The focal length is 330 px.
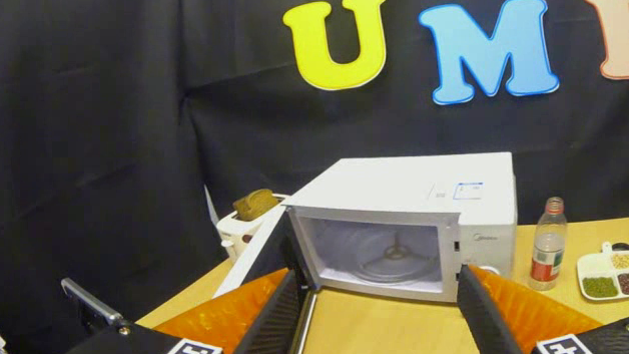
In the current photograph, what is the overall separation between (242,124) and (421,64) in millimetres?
605

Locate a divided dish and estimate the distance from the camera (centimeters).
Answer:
(613, 274), 38.4 centimeters

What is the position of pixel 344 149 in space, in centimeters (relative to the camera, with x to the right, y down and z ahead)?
(8.8, -9.1, 95.6)

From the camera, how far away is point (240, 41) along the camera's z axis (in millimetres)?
975

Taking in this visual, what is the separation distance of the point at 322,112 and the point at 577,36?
77.4cm

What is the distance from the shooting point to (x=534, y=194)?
716 millimetres

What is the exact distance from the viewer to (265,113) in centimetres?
100.9

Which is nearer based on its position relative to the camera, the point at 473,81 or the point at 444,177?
the point at 444,177

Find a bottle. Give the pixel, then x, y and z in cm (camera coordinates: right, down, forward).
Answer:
(549, 244), at (38.3, 14.4, 42.8)

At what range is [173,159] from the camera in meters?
1.037

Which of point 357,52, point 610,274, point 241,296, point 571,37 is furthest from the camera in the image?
point 357,52

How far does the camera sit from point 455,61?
723 millimetres

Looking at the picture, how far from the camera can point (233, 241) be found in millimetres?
691

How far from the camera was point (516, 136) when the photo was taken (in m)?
0.701

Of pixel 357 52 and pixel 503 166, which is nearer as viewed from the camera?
pixel 503 166

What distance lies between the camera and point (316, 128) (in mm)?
977

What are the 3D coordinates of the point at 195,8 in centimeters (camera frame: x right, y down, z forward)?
(-45.3, -64.5, 94.4)

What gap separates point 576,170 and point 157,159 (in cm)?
127.2

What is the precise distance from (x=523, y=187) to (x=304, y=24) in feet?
2.723
